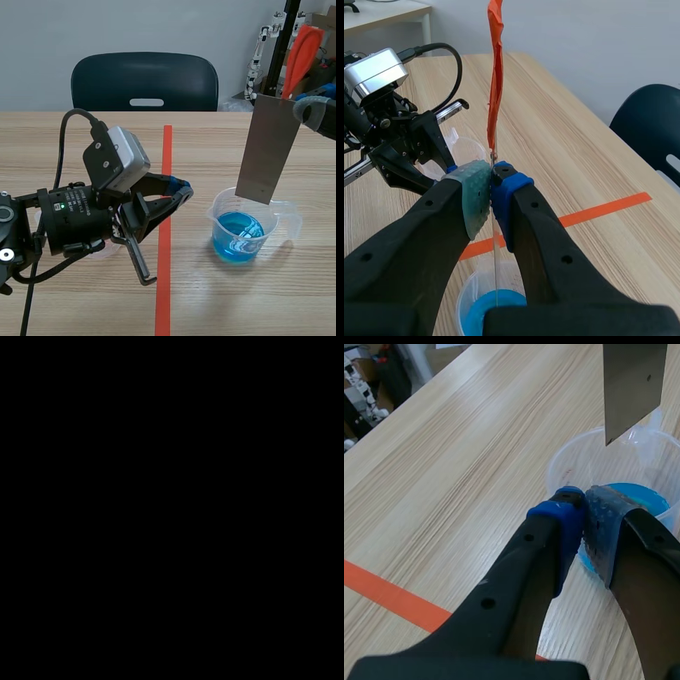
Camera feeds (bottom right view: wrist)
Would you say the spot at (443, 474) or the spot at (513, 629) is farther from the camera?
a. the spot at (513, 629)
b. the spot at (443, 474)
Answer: b. the spot at (443, 474)
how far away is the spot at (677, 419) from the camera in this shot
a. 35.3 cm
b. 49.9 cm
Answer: a. 35.3 cm
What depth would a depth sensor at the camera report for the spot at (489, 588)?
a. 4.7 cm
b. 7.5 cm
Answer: b. 7.5 cm
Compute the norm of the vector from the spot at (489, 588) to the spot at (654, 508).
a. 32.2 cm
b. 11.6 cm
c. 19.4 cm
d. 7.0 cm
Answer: c. 19.4 cm
